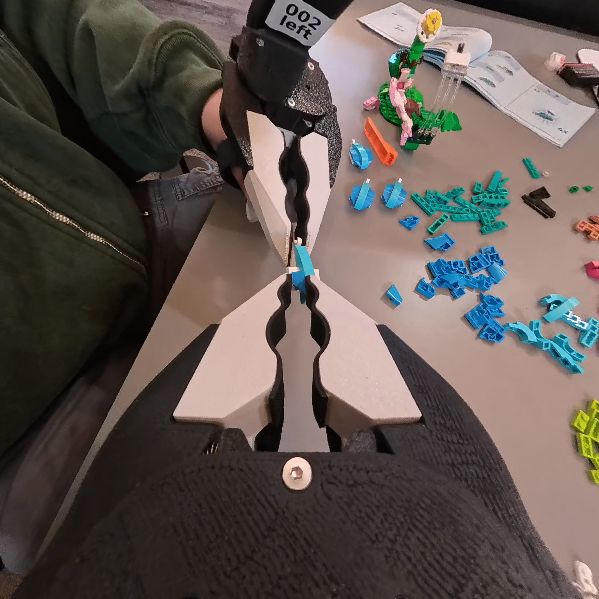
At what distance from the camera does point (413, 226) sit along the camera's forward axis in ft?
0.88

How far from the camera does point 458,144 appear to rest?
1.093 ft

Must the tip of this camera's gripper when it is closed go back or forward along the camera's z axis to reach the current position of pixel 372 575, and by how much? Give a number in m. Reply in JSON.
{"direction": "back", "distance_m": 0.115}

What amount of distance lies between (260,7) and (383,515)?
25.6cm

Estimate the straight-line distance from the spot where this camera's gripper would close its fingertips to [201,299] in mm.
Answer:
109

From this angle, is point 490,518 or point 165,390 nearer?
point 490,518

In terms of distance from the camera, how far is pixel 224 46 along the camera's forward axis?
1.58 metres

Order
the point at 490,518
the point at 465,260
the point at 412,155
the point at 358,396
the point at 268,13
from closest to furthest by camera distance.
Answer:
the point at 490,518 < the point at 358,396 < the point at 268,13 < the point at 465,260 < the point at 412,155

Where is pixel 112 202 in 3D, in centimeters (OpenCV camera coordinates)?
(-19.0, -9.8, 25.5)

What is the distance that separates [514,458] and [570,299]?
0.520 feet

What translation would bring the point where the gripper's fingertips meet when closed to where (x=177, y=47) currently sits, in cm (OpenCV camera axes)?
(-10.2, -19.9, 5.8)

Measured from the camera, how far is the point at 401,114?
0.27 meters

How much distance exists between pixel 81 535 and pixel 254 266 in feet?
0.68

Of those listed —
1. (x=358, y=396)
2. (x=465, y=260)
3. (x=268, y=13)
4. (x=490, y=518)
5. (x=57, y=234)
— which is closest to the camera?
(x=490, y=518)

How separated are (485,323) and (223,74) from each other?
0.28 metres

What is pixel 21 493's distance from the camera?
0.22m

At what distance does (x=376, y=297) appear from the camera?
236mm

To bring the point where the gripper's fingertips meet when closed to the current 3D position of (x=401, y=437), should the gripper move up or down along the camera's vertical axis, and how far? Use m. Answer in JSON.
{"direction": "down", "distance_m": 0.046}

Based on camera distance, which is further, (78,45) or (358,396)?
(78,45)

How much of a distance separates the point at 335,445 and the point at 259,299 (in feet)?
0.46

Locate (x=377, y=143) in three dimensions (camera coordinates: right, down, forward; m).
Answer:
(0.096, -0.190, 0.306)

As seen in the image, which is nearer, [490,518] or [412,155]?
[490,518]

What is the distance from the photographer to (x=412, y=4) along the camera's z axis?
18.78 inches

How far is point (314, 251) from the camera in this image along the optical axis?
0.25 m

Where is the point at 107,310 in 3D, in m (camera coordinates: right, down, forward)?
(-0.184, 0.011, 0.241)

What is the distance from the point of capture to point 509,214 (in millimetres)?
293

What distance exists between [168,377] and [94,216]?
24.7 cm
